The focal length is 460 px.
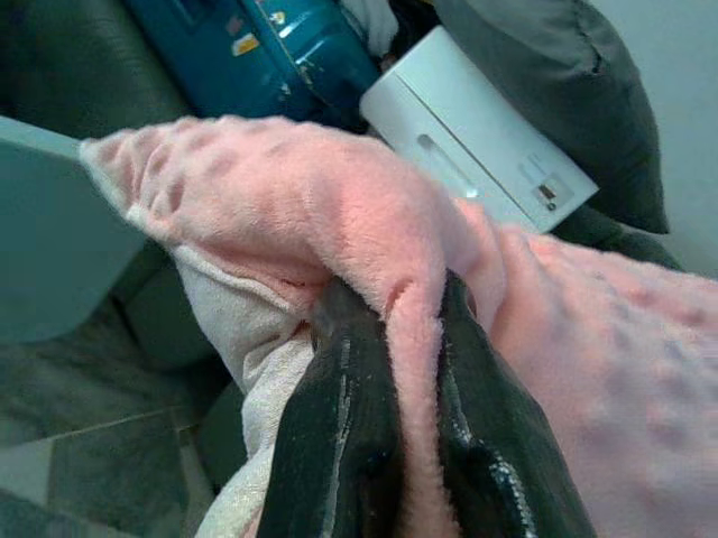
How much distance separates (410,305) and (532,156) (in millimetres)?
674

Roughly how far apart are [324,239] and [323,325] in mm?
18

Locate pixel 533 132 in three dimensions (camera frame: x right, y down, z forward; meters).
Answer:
(0.250, -0.205, 0.674)

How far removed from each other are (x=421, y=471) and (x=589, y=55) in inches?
21.83

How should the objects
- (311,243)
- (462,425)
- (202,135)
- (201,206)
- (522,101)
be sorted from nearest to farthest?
(462,425) < (311,243) < (201,206) < (202,135) < (522,101)

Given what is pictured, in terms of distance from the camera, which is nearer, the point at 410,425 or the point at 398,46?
the point at 410,425

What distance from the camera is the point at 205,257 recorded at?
0.13 metres

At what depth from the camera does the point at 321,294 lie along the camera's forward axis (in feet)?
0.32

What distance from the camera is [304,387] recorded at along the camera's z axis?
0.07 m

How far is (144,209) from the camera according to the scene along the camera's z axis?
0.501 feet

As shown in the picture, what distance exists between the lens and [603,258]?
176mm

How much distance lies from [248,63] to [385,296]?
27.08 inches

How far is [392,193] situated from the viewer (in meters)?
0.09

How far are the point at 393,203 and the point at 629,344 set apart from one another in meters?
0.09

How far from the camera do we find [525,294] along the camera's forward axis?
0.12 m

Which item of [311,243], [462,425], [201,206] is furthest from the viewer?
[201,206]

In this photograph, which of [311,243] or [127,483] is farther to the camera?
[127,483]

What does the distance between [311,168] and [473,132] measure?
63.6cm

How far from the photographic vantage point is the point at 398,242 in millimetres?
79

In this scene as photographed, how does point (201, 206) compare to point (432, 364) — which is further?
point (201, 206)

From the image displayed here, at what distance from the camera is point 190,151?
151 millimetres

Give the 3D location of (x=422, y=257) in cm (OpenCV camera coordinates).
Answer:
(1.0, -0.2, 7.8)

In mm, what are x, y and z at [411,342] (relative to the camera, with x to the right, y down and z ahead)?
(7, 11, 67)
